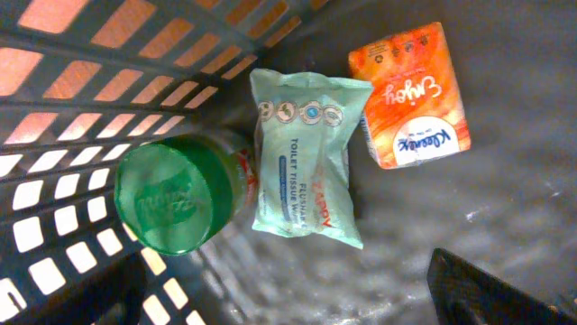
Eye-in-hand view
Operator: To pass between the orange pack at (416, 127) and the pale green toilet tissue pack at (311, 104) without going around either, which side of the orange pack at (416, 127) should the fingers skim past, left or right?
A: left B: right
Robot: A
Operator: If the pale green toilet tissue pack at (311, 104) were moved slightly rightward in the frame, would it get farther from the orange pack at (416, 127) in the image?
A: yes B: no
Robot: B
